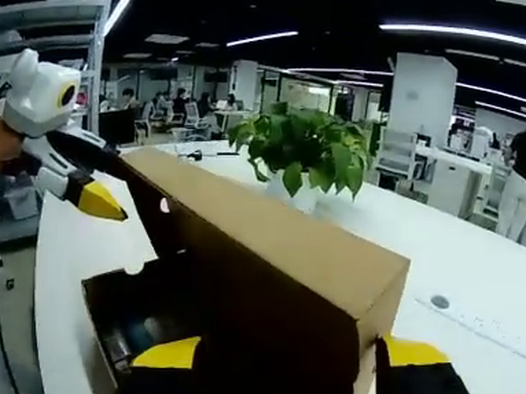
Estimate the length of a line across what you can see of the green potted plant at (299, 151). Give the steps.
Physical span ≈ 36.6 cm
Opposite edges: (229, 128), (364, 173)
Apparent span = √((364 − 229)² + (173 − 128)²) = 142 px
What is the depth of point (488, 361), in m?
0.321
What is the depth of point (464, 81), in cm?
490.7
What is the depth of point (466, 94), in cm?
507.2
